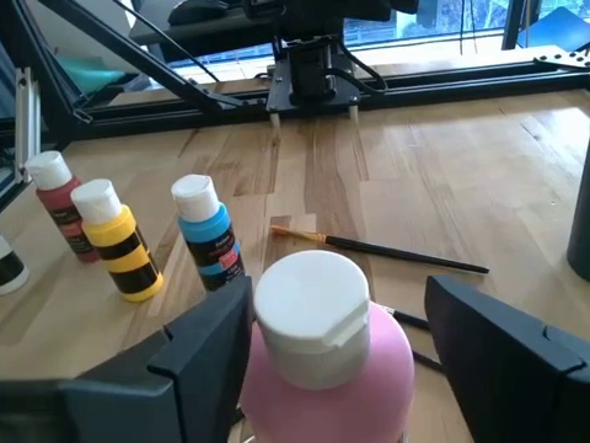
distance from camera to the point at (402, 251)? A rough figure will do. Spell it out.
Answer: Three hundred eighteen millimetres
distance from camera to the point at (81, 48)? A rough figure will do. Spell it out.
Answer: Three thousand two hundred eighteen millimetres
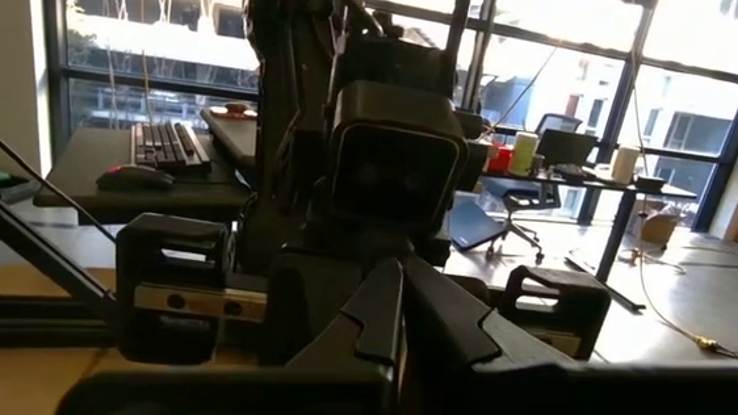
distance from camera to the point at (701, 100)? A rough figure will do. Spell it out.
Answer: Four thousand one hundred six millimetres
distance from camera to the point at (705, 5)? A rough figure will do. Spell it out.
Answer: Three thousand seven hundred sixty-two millimetres
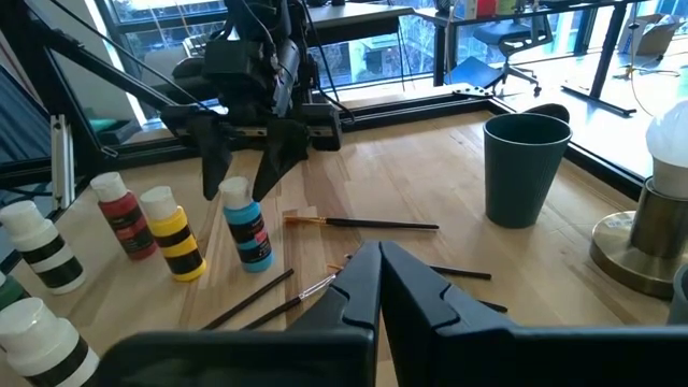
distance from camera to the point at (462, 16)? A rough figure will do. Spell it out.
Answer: Two thousand forty-six millimetres
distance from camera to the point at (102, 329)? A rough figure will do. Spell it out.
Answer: Three hundred fifteen millimetres
